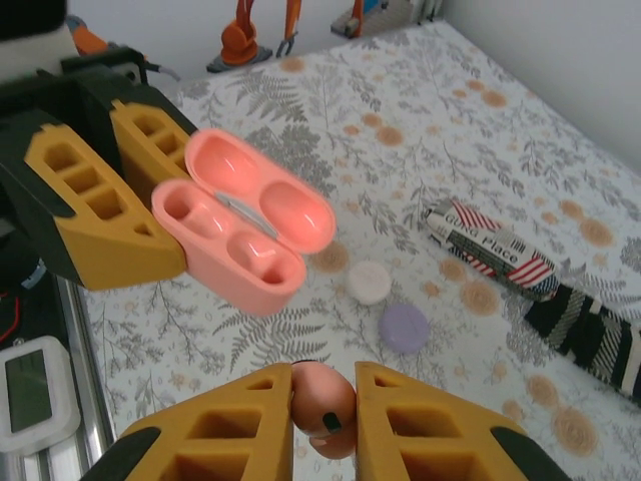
Ignore everything else; how wide is the case at <243, 219>? Report lengths in cm. Digits only.
5.7
Give me the range from the camera to the floral table cover. Report lengths in cm. Digits only.
58.6
